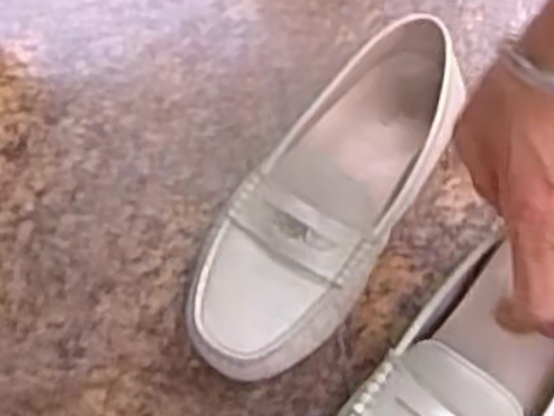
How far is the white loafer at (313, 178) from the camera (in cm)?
57.5
